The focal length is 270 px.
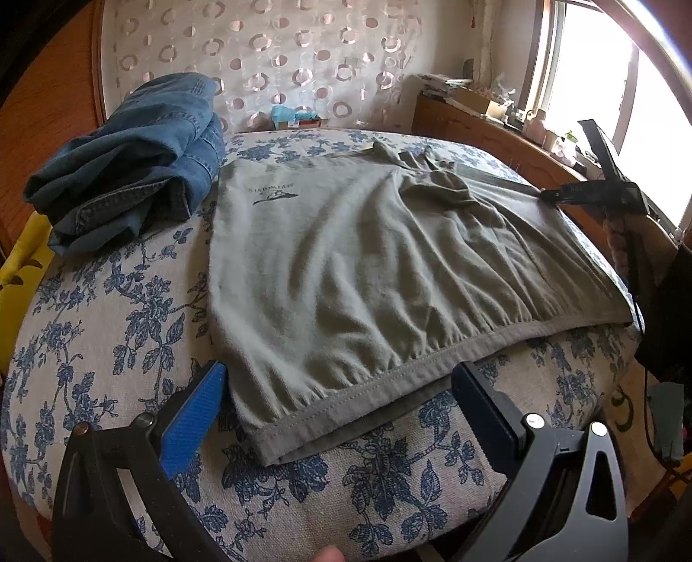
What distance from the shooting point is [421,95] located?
1.680 m

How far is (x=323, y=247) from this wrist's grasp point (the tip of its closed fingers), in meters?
0.076

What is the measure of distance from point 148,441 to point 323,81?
7.015ft

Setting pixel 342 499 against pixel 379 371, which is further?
pixel 379 371

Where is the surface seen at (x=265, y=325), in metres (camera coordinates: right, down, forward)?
(-0.036, 0.017, 0.130)

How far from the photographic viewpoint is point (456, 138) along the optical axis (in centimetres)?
152.6

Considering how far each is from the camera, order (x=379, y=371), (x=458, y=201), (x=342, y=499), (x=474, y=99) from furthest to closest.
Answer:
(x=474, y=99) → (x=458, y=201) → (x=379, y=371) → (x=342, y=499)

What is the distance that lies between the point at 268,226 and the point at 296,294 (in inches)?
2.80

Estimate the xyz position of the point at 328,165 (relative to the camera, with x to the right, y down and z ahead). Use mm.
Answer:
(-11, -137, 270)

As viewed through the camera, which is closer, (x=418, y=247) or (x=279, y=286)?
(x=279, y=286)

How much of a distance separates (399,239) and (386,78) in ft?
6.972

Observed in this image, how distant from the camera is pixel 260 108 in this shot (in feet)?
5.075

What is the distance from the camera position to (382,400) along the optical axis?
102mm

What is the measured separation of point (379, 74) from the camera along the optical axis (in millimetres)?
1515

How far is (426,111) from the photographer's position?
5.590 ft

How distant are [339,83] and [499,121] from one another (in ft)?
3.811

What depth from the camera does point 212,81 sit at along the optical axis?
0.799 ft

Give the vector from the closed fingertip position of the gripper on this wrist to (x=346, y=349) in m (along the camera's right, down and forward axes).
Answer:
(0.004, -0.008, -0.010)

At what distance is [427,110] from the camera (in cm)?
168.5

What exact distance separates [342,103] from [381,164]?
1.869 m

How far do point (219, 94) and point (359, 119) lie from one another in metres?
1.082

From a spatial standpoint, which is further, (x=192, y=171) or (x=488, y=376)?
(x=192, y=171)

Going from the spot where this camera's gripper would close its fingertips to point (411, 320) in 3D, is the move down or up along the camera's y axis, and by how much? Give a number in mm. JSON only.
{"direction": "up", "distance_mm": 20}

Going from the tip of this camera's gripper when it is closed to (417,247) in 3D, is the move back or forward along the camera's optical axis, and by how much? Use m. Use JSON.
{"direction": "forward", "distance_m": 0.048}

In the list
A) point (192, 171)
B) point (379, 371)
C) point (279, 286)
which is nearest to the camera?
point (379, 371)

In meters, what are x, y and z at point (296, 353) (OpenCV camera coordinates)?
(-0.019, 0.028, 0.119)

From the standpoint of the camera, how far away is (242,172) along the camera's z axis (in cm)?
22.5
